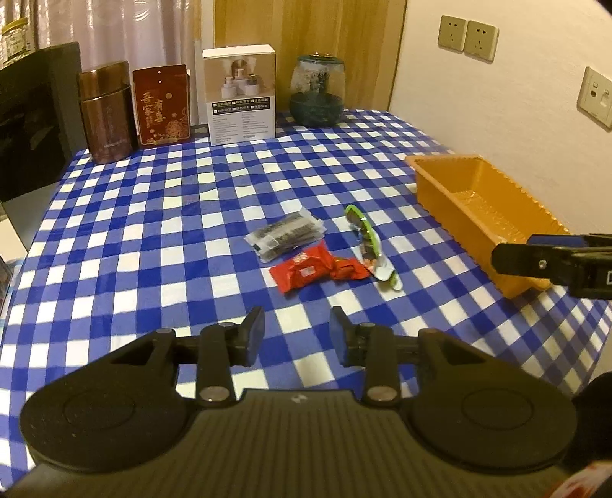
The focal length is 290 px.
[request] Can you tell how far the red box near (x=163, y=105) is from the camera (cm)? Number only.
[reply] 46.4
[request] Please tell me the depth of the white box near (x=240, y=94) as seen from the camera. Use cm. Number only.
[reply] 47.8
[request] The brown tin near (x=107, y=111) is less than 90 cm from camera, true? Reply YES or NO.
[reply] YES.
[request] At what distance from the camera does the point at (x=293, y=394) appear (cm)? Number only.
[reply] 6.1
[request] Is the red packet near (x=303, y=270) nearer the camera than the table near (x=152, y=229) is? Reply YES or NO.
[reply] YES.
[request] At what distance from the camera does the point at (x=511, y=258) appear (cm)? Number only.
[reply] 14.1
